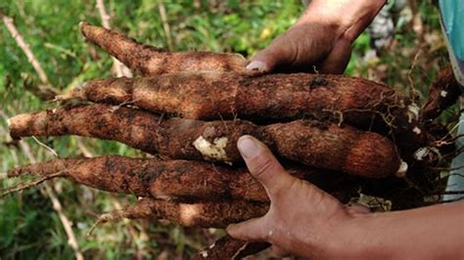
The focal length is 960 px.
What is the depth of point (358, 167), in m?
0.88
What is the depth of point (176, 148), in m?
0.97
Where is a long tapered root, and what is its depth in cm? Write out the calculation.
Position in the image: (218, 139)
Endpoints: (13, 118), (397, 153)
Size in the image = sqrt((397 - 13)^2 + (153 - 118)^2) = 386 px
True size: about 37.0 cm
Distance = focal length * true size / size in the image = 960 * 37.0 / 386 = 92.0 cm
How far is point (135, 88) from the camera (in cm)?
102.0
